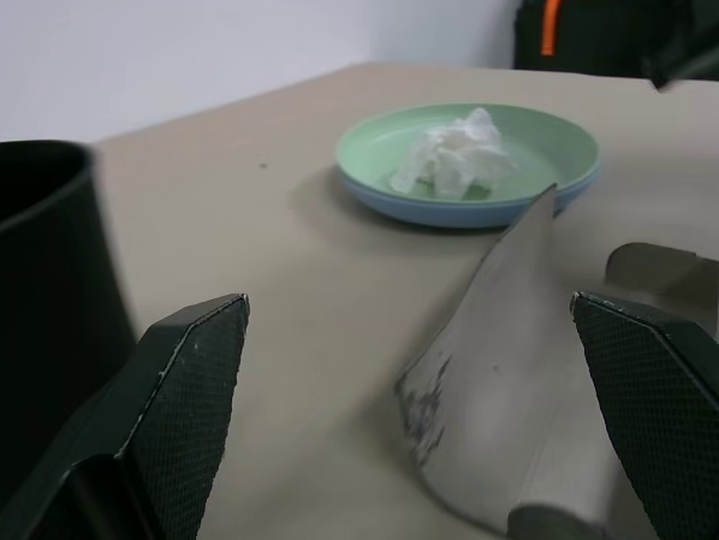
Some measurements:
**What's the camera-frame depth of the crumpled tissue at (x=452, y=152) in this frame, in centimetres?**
32.8

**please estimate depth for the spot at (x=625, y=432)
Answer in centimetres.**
8.2

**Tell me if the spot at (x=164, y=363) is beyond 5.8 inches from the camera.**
No

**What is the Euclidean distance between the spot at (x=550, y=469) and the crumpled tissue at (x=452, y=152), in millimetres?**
232

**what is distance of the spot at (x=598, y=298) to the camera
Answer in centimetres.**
9.5

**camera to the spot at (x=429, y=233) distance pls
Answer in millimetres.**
289

